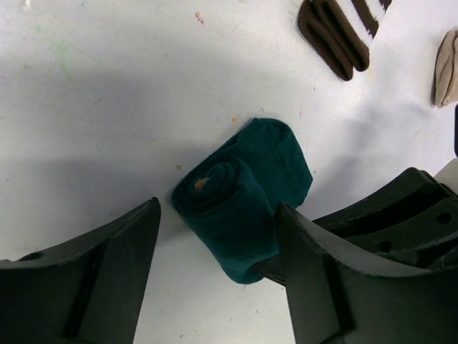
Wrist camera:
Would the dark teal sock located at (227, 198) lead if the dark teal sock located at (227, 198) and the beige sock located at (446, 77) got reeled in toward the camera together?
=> yes
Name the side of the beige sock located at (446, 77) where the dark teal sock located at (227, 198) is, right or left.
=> left
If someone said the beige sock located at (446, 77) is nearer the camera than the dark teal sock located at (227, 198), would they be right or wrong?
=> wrong
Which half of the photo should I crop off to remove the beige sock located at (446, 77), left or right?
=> right
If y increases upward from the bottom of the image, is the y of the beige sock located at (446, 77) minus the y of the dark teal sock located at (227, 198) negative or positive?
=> positive
